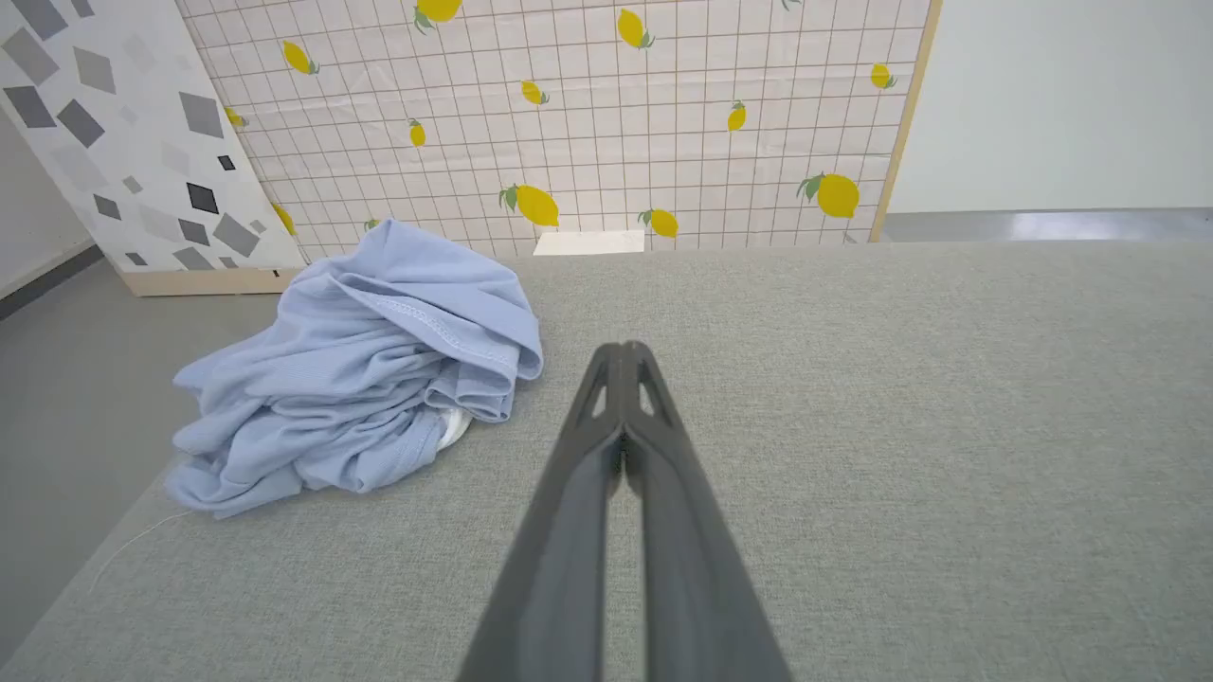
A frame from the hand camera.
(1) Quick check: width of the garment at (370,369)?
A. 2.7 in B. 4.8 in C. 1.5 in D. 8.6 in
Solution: B
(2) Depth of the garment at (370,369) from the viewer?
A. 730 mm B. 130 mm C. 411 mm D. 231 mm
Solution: D
